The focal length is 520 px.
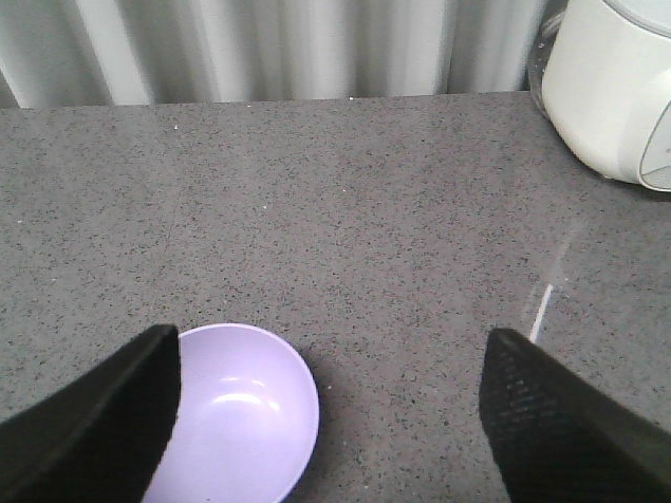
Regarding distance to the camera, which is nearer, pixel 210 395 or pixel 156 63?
pixel 210 395

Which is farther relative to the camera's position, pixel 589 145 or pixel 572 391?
pixel 589 145

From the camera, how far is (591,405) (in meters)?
0.087

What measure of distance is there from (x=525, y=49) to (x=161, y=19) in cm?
44.1

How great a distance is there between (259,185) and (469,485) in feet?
1.154

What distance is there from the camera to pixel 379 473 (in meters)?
0.368

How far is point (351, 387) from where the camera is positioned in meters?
0.409

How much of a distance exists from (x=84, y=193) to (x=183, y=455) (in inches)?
12.93

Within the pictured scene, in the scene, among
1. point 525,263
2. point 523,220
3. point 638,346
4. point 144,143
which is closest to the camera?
point 638,346

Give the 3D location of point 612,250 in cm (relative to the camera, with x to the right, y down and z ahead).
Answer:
(25.7, -0.1, 49.2)

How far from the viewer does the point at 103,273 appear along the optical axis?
0.493 metres

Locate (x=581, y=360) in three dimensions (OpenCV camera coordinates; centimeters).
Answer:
(19.4, 8.6, 42.1)

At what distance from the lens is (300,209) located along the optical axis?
21.23 inches

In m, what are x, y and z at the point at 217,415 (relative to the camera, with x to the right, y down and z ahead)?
(-0.085, 0.118, 0.383)

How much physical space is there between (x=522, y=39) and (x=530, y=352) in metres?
0.627

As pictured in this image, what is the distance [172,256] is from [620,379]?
396 mm

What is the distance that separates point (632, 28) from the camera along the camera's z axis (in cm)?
43.7

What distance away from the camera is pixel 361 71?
0.670 metres

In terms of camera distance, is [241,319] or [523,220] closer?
[241,319]

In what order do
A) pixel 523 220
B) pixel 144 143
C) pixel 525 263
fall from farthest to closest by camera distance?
pixel 144 143, pixel 523 220, pixel 525 263

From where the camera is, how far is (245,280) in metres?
0.480

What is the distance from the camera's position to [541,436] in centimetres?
9.3

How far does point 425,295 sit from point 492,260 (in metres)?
0.077
